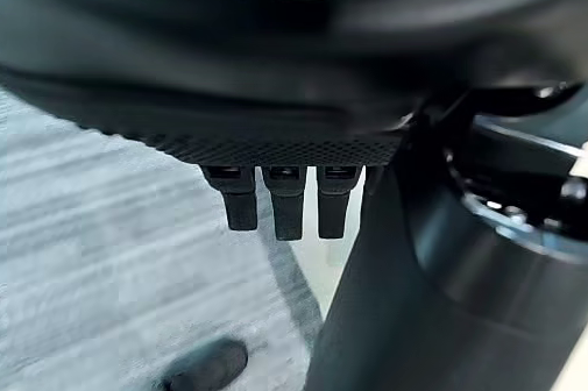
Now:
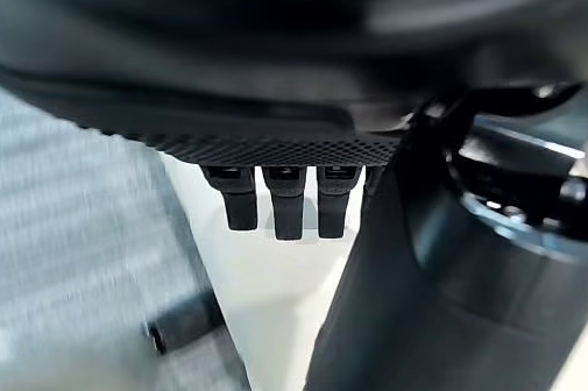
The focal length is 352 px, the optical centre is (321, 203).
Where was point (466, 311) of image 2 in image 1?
on the gripper
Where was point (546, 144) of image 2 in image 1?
moved
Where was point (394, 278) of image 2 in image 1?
on the gripper
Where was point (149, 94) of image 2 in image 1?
on the gripper
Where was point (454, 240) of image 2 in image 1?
on the gripper
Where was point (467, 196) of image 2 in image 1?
on the gripper
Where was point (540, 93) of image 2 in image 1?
on the gripper
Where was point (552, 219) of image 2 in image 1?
on the gripper
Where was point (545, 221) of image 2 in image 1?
on the gripper
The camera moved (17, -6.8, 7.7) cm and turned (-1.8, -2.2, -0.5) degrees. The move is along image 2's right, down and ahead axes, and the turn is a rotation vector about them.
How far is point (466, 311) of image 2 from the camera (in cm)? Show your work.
Match in image 1: it moves with the camera, so can't triangulate
Estimated depth ≈ 6.7 cm
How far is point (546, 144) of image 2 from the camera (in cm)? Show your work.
Match in image 1: it moved, so can't triangulate
Estimated depth ≈ 6.5 cm
